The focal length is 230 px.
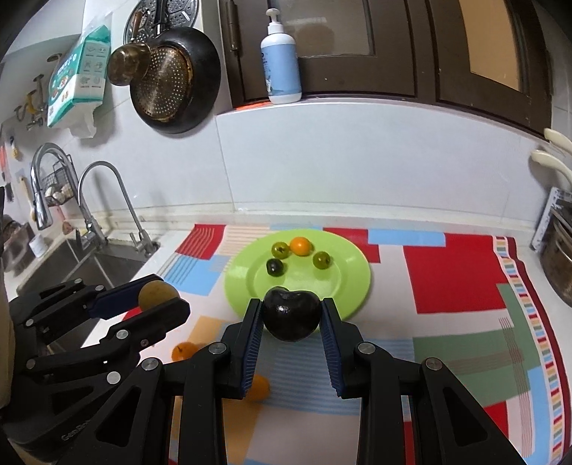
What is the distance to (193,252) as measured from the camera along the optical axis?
0.437 metres

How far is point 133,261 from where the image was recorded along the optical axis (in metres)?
0.478

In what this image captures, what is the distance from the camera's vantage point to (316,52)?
338mm

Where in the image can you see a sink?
[83,263]

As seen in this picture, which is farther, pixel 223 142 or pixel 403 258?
pixel 223 142

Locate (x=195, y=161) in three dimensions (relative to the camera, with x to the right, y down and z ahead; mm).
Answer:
(-188, -150, 438)

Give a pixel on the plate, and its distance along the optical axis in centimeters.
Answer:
(355, 281), 31.3 centimeters

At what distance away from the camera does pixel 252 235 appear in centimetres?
45.4

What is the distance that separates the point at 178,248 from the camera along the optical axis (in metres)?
0.442

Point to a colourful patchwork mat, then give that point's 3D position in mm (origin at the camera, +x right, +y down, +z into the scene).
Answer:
(455, 277), at (279, 72, 296)

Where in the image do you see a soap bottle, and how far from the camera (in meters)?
(280, 61), 0.301 meters

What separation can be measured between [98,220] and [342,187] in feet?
2.711

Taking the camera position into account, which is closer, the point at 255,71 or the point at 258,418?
the point at 258,418

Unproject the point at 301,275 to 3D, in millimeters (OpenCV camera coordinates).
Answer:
(24, 67, 352)

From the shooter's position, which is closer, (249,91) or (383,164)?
(383,164)

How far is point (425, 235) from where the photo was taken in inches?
14.75

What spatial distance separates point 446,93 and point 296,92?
28.9cm

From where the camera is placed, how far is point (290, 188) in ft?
1.404

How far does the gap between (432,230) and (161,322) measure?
442 mm

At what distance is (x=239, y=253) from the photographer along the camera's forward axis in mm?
391

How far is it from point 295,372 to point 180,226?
447mm
